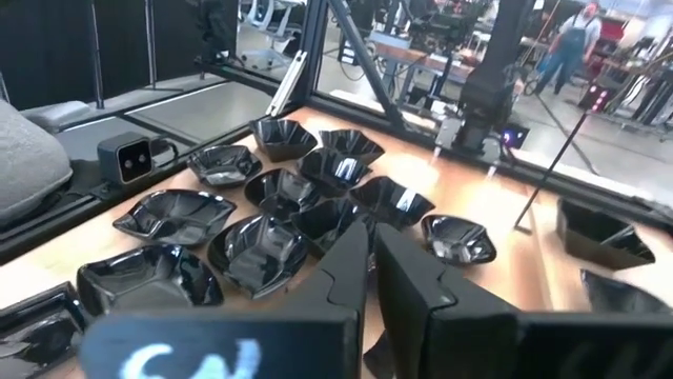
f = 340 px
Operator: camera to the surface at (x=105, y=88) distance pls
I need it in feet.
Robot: 7.5
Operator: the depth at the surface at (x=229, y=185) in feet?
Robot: 1.3
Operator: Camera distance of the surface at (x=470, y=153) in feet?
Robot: 2.1
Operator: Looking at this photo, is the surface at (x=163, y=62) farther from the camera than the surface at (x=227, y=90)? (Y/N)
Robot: N.
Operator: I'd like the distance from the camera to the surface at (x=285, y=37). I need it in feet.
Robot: 11.0
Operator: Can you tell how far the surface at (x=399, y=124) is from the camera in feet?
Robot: 2.2
